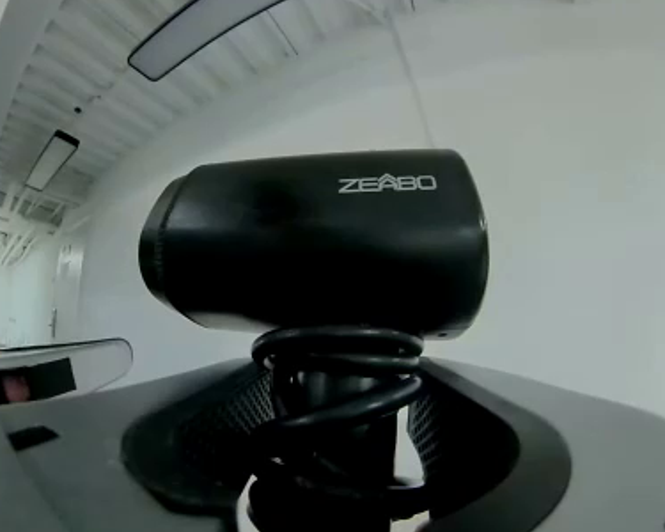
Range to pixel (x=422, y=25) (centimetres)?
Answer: About 97.6 centimetres.
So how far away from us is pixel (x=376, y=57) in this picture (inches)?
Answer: Estimated at 41.7 inches.
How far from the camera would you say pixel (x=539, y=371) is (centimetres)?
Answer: 66.4 centimetres from the camera.
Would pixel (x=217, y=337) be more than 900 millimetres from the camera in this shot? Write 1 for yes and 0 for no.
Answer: 1
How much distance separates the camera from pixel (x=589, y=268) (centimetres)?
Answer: It's about 63.0 centimetres away.
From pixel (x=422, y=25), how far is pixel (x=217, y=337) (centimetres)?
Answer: ~183.3 centimetres
